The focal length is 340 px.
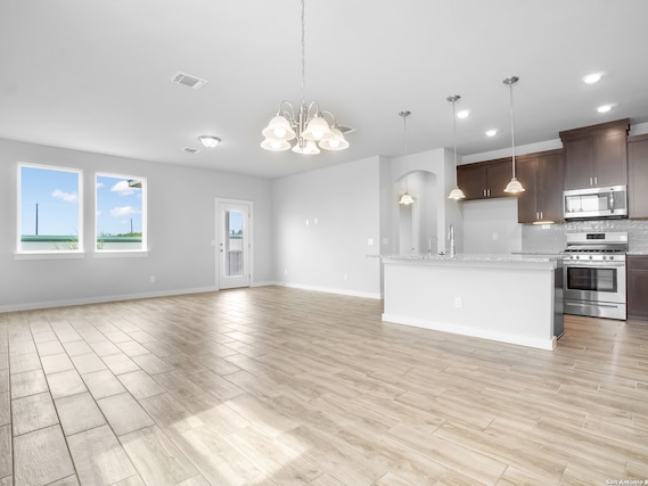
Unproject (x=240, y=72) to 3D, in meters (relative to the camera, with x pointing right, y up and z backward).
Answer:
(-0.85, 1.77, -3.55)

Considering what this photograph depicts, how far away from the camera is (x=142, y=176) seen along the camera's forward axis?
289 inches

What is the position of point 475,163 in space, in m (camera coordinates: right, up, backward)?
(2.94, 1.54, -6.43)

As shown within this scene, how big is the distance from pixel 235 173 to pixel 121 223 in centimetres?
278

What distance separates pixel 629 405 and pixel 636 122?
15.3ft

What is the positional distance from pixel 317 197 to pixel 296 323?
160 inches

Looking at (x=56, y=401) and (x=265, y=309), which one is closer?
(x=56, y=401)

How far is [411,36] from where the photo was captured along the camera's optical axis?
9.52 feet

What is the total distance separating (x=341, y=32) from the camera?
284cm

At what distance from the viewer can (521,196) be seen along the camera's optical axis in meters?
5.83

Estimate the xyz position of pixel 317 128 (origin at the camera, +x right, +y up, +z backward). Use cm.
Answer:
(-4, 83, -244)

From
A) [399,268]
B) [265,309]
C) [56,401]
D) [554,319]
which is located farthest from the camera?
[265,309]

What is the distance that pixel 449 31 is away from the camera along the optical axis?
2810 millimetres

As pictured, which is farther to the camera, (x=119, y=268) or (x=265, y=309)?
(x=119, y=268)

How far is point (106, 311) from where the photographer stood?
5.85 metres

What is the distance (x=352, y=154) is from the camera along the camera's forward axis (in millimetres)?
6785

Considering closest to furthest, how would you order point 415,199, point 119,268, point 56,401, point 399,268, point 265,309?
point 56,401
point 399,268
point 265,309
point 119,268
point 415,199

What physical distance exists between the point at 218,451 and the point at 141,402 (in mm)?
944

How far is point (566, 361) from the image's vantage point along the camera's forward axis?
10.1 ft

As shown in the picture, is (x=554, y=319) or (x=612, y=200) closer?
(x=554, y=319)

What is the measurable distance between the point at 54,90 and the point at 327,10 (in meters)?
3.43

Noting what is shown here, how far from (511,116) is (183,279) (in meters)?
7.16

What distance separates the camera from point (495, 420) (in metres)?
2.10
